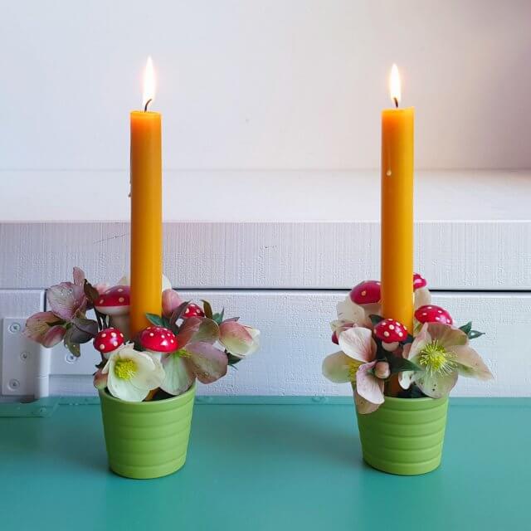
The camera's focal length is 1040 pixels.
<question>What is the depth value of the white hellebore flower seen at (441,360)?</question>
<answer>Close to 73.2 centimeters.</answer>
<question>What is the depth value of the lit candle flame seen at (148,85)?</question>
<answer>Close to 76.0 centimeters.</answer>
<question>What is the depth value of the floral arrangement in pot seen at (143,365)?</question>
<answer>Close to 72.5 centimeters.</answer>
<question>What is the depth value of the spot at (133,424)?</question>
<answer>Close to 74.4 centimeters.</answer>
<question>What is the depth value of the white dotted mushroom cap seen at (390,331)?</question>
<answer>Close to 73.2 centimeters.</answer>
